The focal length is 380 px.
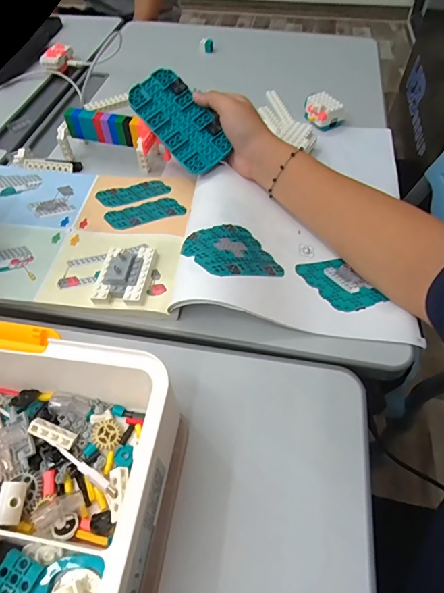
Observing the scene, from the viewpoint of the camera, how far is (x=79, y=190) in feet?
1.483

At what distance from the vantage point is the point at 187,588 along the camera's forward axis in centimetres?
23.8

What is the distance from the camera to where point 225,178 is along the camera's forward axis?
429 mm

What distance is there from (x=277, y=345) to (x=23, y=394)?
210 mm

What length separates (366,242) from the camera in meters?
0.357

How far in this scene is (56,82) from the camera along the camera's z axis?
634mm

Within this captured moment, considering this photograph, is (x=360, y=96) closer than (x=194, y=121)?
No

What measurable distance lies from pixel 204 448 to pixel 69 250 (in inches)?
9.63

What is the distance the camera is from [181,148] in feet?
1.383

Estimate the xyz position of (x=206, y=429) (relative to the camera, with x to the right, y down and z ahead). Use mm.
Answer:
(-12, 104, 293)

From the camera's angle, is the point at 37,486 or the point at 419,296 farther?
the point at 419,296

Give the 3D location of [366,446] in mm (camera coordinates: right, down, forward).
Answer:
(109, 113, 285)

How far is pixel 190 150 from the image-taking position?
16.60 inches

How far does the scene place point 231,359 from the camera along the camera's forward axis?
331mm

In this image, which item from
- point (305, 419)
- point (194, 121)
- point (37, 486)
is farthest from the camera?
point (194, 121)

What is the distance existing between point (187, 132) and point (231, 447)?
1.088ft

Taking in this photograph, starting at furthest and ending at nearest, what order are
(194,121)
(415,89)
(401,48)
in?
(401,48), (415,89), (194,121)

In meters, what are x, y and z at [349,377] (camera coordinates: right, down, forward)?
(0.108, 0.068, 0.318)

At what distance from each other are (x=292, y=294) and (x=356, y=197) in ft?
0.364

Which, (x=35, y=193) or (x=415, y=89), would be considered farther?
(x=415, y=89)

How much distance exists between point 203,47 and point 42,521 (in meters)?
0.755

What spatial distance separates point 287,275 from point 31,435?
254 millimetres

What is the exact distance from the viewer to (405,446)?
3.015 ft
